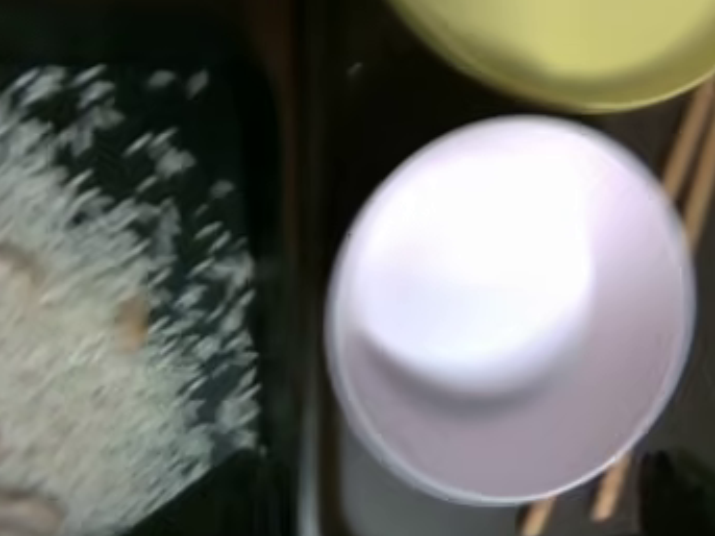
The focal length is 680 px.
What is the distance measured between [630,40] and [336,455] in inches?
7.51

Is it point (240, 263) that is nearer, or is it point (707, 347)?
point (240, 263)

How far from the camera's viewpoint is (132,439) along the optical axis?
23.1cm

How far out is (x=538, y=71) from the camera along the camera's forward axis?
242mm

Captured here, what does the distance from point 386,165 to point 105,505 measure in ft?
0.472

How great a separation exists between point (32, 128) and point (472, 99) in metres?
0.142

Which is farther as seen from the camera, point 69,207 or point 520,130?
point 69,207

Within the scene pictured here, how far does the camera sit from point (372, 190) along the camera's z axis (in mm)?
238

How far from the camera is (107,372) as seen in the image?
0.227 m

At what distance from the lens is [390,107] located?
23.6 centimetres

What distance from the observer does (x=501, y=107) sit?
24.3 centimetres

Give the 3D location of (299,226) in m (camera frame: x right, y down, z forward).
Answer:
(-0.018, -0.014, 0.228)

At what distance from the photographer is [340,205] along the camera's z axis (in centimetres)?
23.5

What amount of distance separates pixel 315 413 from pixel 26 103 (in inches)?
5.16

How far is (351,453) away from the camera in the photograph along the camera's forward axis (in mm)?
246

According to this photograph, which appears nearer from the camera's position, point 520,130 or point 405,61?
point 520,130

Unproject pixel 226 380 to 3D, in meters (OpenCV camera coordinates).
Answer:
(-0.043, 0.037, 0.236)

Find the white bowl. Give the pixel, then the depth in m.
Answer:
(511, 307), 0.249 m
